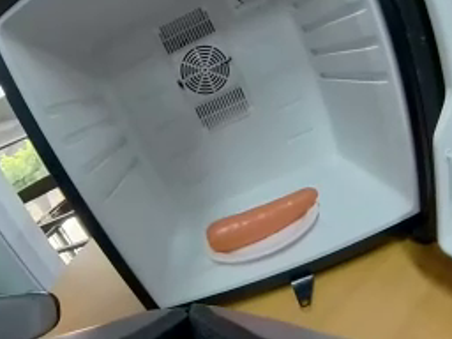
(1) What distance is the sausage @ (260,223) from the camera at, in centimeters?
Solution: about 36.8 cm
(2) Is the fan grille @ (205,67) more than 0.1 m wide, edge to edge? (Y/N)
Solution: N
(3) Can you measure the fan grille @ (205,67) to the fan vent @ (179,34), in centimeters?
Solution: about 7.2 cm
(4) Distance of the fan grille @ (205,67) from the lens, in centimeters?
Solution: about 42.9 cm
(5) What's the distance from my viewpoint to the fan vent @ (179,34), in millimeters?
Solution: about 413 mm
